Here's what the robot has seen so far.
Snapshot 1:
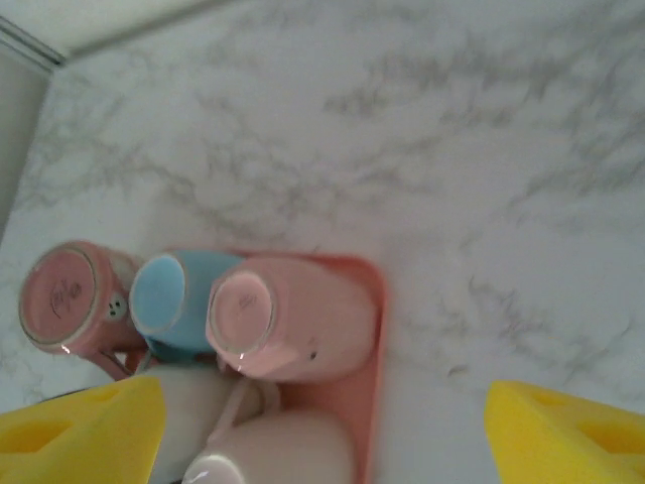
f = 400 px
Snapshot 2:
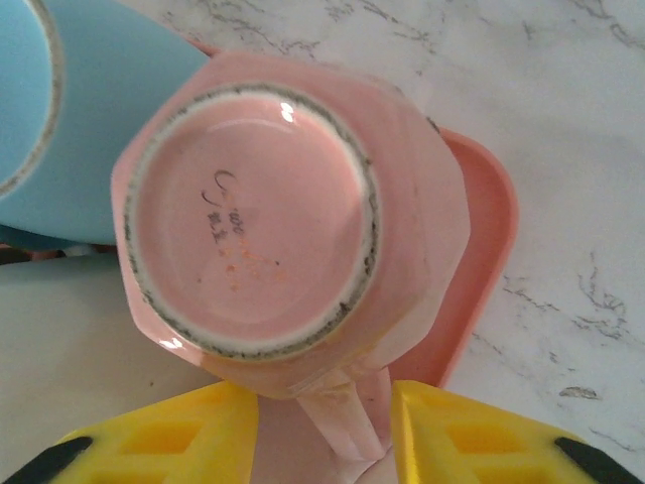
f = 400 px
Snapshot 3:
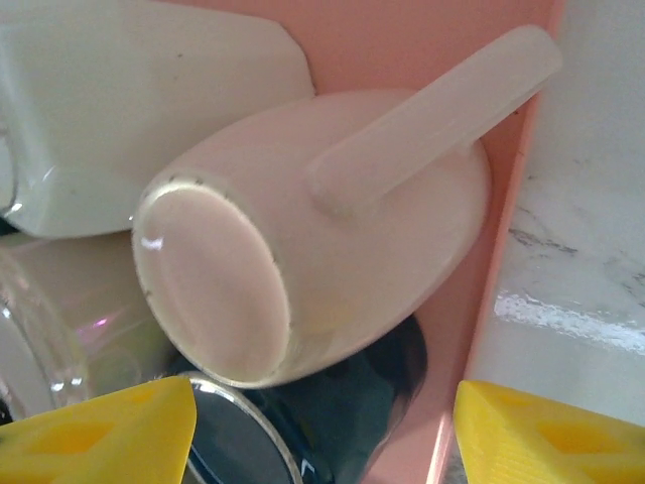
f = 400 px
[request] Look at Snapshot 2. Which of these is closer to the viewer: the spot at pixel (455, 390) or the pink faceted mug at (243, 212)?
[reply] The nearer one is the pink faceted mug at (243, 212).
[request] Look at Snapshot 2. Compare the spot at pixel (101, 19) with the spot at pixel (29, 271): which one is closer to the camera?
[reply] I'd say the spot at pixel (101, 19).
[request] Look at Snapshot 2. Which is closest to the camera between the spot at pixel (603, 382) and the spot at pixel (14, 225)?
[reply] The spot at pixel (14, 225) is in front.
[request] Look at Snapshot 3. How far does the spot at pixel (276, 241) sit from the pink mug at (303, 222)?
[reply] roughly 7 mm
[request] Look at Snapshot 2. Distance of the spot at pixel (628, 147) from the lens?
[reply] Roughly 151 mm from the viewpoint.
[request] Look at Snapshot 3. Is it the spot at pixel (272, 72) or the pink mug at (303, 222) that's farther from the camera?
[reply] The spot at pixel (272, 72) sits farther back.
